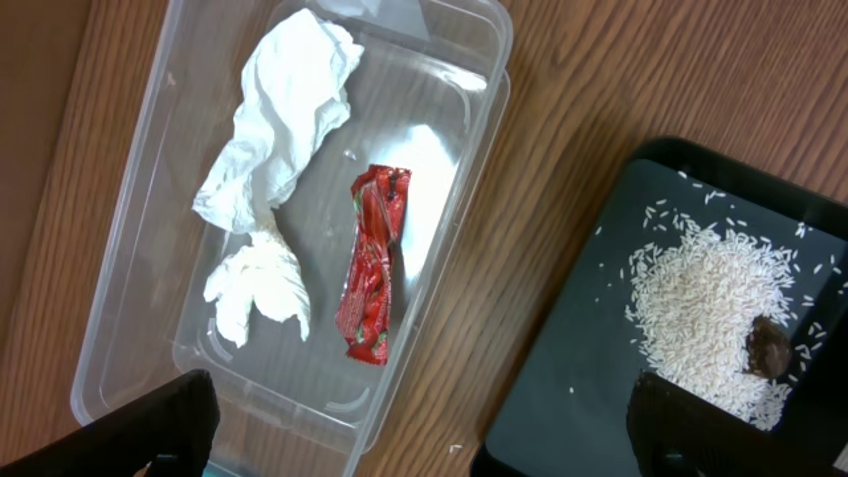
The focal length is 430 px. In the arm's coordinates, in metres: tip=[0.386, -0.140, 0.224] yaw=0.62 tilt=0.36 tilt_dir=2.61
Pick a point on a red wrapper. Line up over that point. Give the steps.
Red wrapper: at (380, 186)
Where the gripper would land: (469, 254)
Offset right in the picture ~ -0.061 m
Offset up in the picture ~ 0.050 m
Picture right, in the arm's axes = (cos(yaw), sin(yaw)) = (cos(0.62), sin(0.62)) = (0.814, 0.581)
Picture up, in the arm's axes = (-sin(yaw), cos(yaw)) = (-0.581, 0.814)
Move = offset right * picture right + offset up * picture up = -0.061 * (0.814, 0.581) + 0.050 * (-0.581, 0.814) = (-0.079, 0.005) m
New position = tip + move = (0.386, -0.140) + (-0.079, 0.005) = (0.307, -0.135) m
Length of the move = sqrt((-0.079)**2 + 0.005**2) = 0.079 m
Lined up to begin with (within 0.02 m)? 0.079 >= 0.02, so no
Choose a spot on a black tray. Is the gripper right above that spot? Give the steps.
Black tray: at (558, 435)
Where the gripper would land: (469, 254)
Offset right in the picture ~ 0.070 m
Offset up in the picture ~ -0.135 m
Picture right, in the arm's axes = (cos(yaw), sin(yaw)) = (cos(0.62), sin(0.62)) = (0.814, 0.581)
Picture up, in the arm's axes = (-sin(yaw), cos(yaw)) = (-0.581, 0.814)
Move = offset right * picture right + offset up * picture up = 0.070 * (0.814, 0.581) + (-0.135) * (-0.581, 0.814) = (0.135, -0.069) m
New position = tip + move = (0.386, -0.140) + (0.135, -0.069) = (0.521, -0.209) m
Length of the move = sqrt(0.135**2 + (-0.069)**2) = 0.152 m
Lined up (within 0.02 m)? 0.152 >= 0.02, so no
